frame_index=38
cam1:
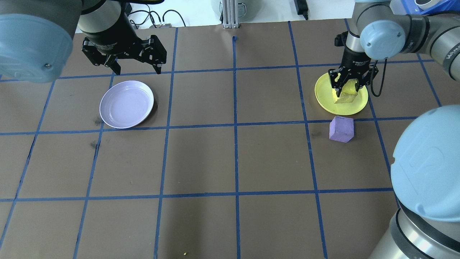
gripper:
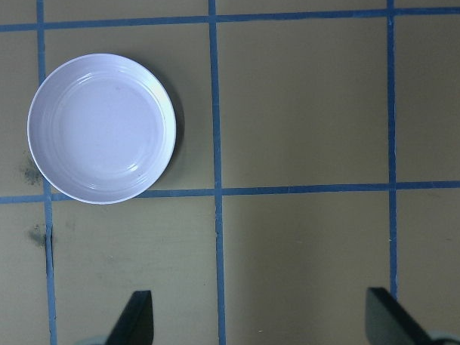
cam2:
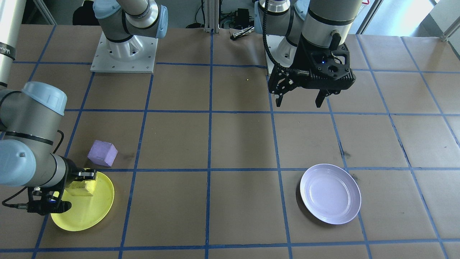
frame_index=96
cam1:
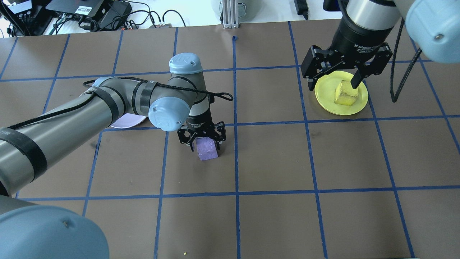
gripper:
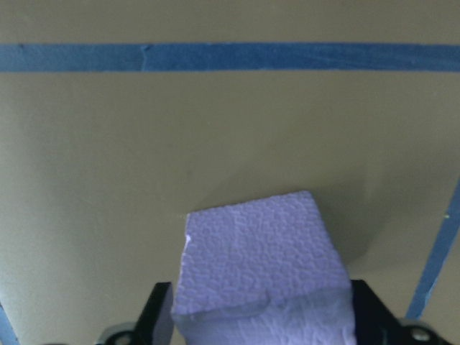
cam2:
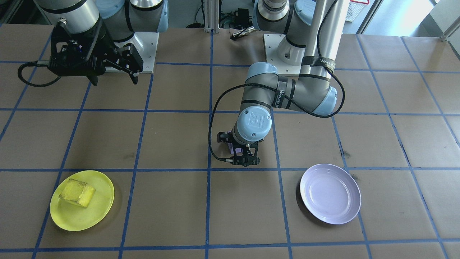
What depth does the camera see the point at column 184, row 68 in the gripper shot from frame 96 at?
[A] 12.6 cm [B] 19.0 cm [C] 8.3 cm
A
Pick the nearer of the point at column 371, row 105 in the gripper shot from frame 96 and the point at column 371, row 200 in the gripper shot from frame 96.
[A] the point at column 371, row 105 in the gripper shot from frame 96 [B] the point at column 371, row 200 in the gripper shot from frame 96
A
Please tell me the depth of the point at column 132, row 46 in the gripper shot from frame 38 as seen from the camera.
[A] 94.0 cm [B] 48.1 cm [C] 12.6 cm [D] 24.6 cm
B
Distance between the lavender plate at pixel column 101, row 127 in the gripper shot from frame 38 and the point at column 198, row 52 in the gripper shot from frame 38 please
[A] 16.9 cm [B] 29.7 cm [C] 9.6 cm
A
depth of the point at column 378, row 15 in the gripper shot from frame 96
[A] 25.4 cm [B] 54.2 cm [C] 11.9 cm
C
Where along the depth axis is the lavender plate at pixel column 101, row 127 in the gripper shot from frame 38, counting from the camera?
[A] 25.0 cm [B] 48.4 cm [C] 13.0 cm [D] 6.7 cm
B
